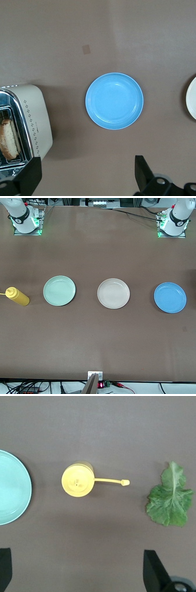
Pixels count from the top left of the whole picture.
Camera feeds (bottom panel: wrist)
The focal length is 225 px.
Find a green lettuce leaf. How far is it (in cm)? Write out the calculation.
Location: (171, 501)
Edges: (163, 525), (178, 465)
Span in the image = √((178 - 163)² + (525 - 465)²) = 62 px
Actual span ≈ 16.2 cm
Depth = focal length × actual span / span in the image = 225 × 16.2 / 62 = 58.8 cm
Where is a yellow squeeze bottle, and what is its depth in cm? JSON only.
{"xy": [77, 480], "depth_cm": 41.7}
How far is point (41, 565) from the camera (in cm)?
61.9
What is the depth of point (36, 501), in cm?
59.9
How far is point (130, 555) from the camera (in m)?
0.611
